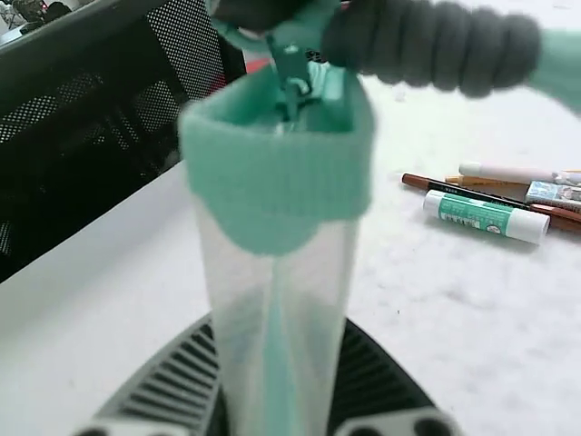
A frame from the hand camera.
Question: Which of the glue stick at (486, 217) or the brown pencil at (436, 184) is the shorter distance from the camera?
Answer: the glue stick

